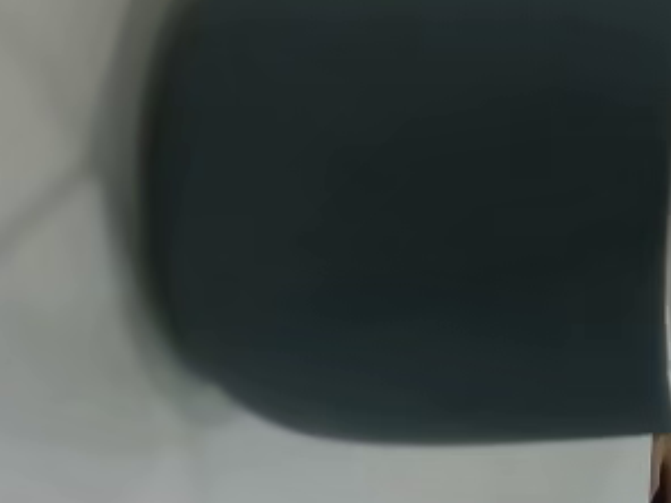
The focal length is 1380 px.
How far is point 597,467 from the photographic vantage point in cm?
62.9

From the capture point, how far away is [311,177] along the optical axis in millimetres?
227

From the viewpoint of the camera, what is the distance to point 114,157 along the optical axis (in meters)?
0.235

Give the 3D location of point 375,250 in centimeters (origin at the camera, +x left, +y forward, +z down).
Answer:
(-0.6, 22.7, 0.0)

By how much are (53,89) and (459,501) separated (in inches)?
9.49

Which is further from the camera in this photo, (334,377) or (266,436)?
(266,436)

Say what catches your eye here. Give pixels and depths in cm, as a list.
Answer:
- cup (425,205): 22.4 cm

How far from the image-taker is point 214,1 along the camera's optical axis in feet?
0.815

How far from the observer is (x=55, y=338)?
22.2 cm

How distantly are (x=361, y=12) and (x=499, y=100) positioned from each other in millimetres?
30

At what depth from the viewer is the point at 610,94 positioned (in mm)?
217

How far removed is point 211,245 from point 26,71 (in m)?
0.040

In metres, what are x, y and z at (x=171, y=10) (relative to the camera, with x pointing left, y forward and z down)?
(0.028, 0.251, -0.042)

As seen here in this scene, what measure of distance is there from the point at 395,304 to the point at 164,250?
0.042 metres

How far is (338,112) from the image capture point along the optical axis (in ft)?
0.744

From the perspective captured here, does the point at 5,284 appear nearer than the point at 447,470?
Yes

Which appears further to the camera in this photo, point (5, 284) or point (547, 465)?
point (547, 465)

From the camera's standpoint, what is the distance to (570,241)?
0.708 ft
